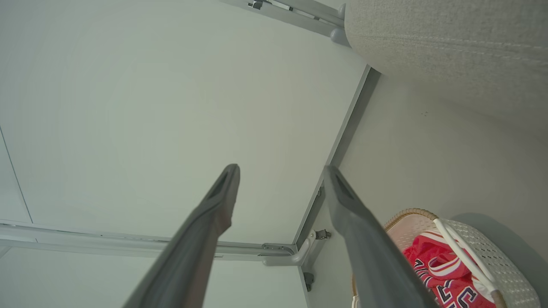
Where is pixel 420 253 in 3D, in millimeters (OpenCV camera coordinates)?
(286, 194, 403)

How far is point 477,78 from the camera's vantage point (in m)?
0.176

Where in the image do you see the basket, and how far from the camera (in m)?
(484, 257), 0.279 m

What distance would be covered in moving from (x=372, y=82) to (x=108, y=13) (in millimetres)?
859

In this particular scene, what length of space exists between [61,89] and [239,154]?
0.595 meters

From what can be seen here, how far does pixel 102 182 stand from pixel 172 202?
0.263m

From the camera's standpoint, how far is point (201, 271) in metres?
0.066

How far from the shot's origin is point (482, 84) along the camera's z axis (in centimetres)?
17.6

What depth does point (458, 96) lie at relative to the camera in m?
0.228

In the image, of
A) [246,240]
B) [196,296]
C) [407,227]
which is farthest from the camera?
[246,240]

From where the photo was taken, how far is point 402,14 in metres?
0.224

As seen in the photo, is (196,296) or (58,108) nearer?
(196,296)

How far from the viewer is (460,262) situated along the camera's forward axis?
0.322 metres

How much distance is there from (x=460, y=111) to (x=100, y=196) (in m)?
1.186

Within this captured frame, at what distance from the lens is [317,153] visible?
0.849 m

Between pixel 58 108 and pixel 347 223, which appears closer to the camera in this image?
pixel 347 223

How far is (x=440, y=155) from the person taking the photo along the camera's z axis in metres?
0.494

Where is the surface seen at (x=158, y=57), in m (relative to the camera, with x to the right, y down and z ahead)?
(-0.349, -0.291, 0.623)
